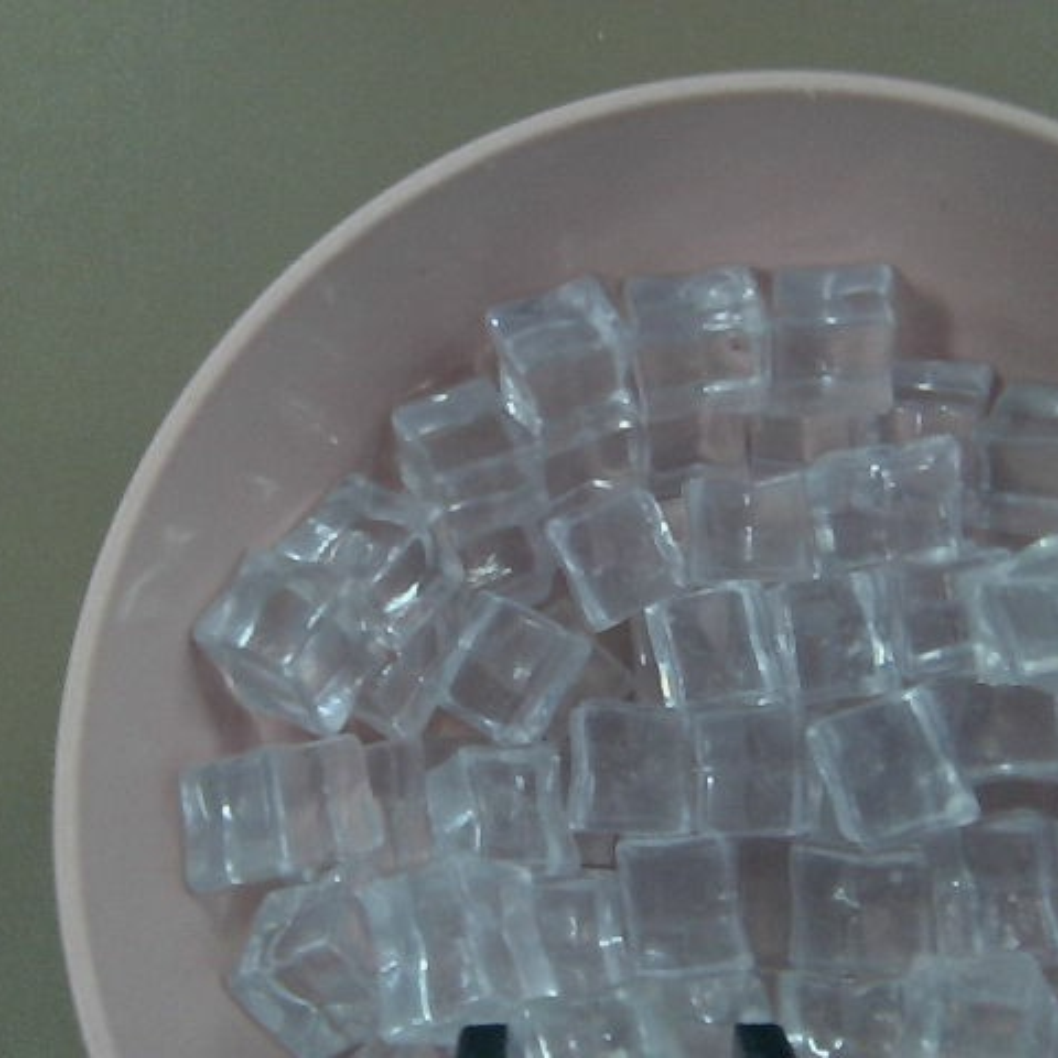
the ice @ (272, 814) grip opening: 3.0 centimeters
